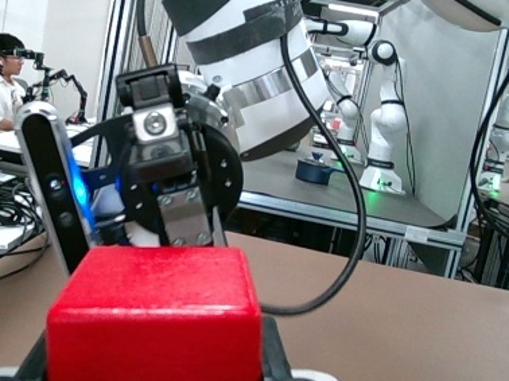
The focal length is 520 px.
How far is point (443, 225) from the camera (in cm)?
193.8
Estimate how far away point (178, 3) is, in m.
0.41
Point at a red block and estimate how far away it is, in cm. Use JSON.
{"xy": [156, 329], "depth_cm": 11.8}
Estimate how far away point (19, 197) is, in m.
1.23
